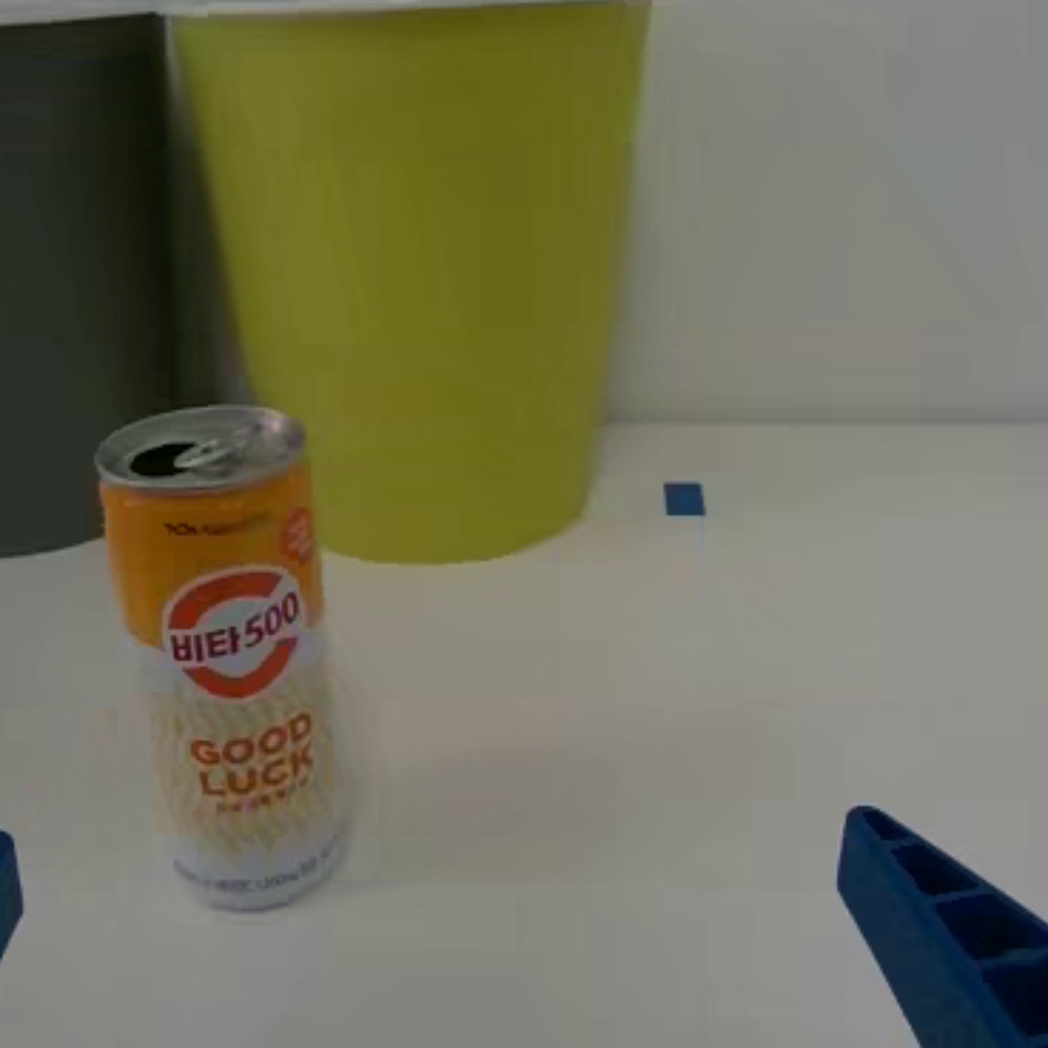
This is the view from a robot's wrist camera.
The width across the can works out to 47 millimetres.
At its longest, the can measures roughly 137 millimetres.
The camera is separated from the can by 273 millimetres.
